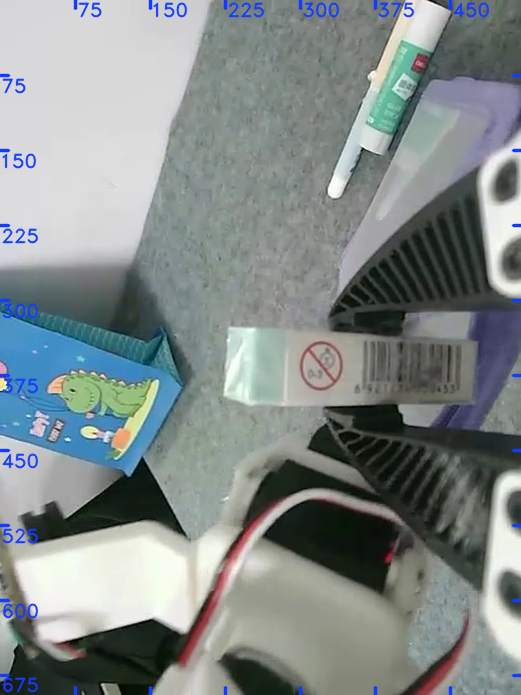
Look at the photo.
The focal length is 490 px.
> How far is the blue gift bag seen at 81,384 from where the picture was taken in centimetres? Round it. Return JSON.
{"answer_cm": 52}
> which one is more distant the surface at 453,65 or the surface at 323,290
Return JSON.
{"answer": "surface at 323,290"}
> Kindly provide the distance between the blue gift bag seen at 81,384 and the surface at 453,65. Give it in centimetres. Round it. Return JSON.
{"answer_cm": 44}
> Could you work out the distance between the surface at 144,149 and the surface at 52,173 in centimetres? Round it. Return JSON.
{"answer_cm": 9}
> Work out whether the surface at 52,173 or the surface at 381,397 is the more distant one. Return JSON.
{"answer": "surface at 52,173"}
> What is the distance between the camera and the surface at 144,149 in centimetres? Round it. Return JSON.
{"answer_cm": 46}
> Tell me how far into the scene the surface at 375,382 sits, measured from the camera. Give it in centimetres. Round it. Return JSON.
{"answer_cm": 12}
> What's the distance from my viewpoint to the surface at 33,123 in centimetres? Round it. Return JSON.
{"answer_cm": 39}
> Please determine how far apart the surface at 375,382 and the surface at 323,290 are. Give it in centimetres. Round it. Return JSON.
{"answer_cm": 26}
